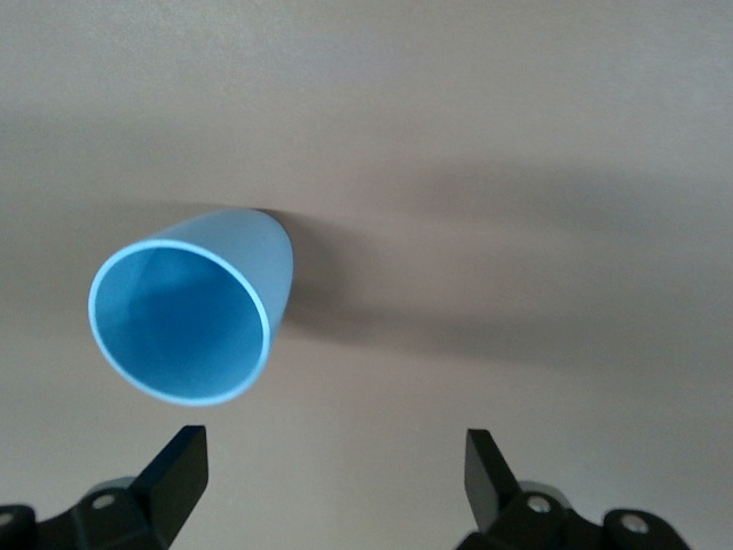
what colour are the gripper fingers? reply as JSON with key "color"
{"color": "black"}
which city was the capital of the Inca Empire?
Cusco, in present-day Peru, was the Inca capital.
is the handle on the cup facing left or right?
The cup doesn't have a handle; it's a plain tumbler shape.
Let me check the distance from the spot at pixel <403, 196> to the cup at <196, 309>. Measure in centimetres.
~13.9cm
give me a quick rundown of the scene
A blue cup stands on a plain greyish-beige surface, with its open top angled towards the camera. Soft shadows stretch from it to the right. Two black gripper fingers with visible screws poke in from the bottom edge.
